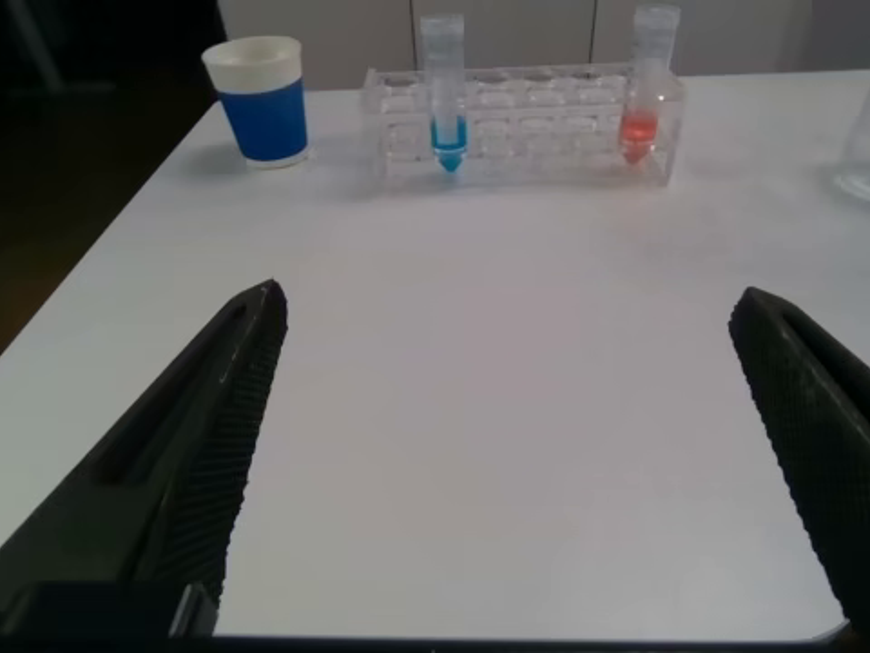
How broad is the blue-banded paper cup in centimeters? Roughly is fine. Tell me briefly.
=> Probably around 6 cm.
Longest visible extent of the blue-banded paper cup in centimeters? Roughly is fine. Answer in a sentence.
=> I make the blue-banded paper cup about 11 cm.
